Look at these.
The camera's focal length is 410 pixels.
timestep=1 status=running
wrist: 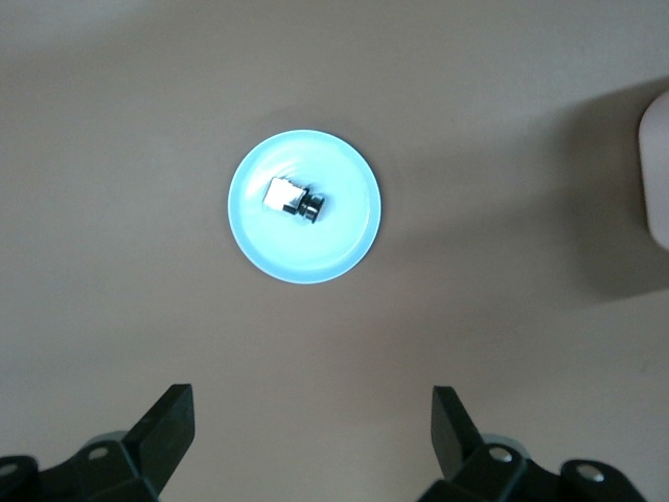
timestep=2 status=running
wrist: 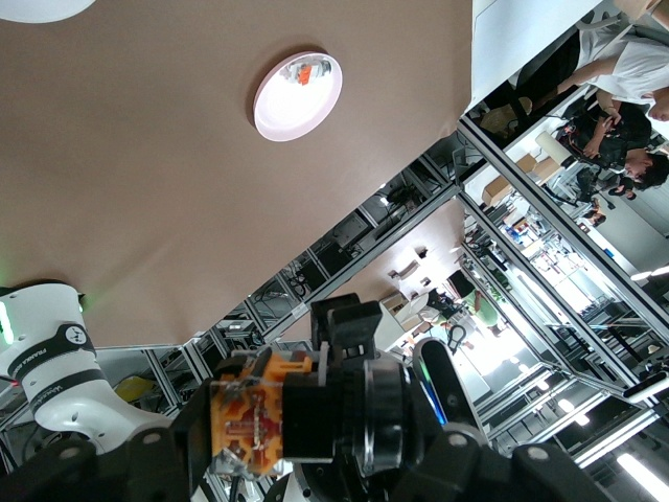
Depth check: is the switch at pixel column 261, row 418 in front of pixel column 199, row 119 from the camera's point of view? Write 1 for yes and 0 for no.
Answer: 1
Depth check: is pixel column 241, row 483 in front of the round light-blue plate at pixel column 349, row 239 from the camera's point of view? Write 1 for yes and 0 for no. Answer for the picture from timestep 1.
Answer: 0
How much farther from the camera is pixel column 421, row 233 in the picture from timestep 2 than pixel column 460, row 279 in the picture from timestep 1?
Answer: 1521 millimeters
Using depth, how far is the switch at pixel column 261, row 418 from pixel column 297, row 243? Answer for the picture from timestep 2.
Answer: 1125 millimeters
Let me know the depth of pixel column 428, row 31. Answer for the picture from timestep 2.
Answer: 804 millimeters
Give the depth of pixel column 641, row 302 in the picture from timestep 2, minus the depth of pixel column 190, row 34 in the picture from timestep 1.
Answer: 511 millimeters
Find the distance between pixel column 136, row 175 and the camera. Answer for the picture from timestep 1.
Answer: 506 millimeters
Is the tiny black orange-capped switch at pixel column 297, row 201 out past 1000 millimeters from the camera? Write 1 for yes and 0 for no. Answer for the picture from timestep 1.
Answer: 0
